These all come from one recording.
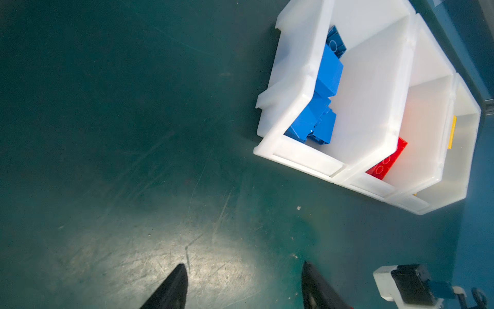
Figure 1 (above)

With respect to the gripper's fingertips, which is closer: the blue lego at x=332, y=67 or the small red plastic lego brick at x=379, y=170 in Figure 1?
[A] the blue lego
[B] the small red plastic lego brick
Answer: [A] the blue lego
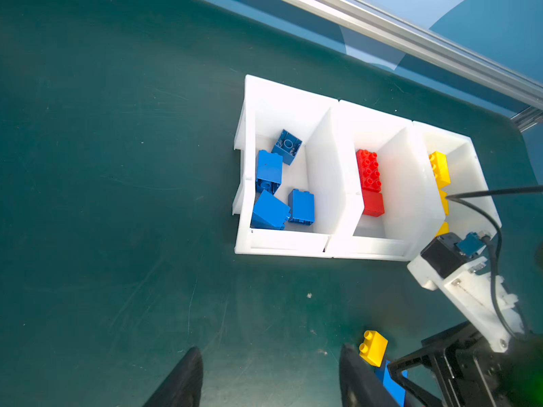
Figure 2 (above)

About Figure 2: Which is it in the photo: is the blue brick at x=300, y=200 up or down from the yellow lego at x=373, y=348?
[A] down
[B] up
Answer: [B] up
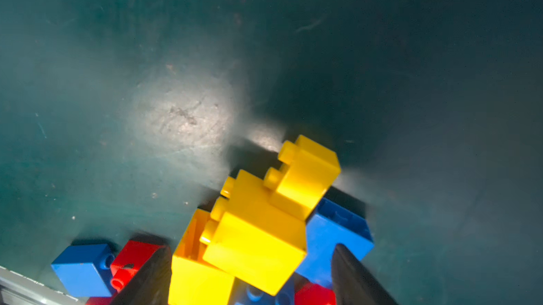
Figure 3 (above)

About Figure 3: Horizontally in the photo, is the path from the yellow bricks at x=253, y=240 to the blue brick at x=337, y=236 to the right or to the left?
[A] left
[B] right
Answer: [B] right
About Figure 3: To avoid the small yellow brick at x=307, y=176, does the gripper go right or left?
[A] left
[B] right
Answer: [A] left
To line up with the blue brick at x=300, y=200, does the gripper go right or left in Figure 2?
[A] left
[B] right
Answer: [B] right
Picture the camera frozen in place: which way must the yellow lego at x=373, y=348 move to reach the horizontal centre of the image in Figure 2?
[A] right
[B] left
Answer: [B] left
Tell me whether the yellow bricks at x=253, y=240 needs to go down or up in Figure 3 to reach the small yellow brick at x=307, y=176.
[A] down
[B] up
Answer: [B] up
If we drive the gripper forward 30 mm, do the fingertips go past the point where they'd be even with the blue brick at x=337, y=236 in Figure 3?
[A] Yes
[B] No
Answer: [A] Yes
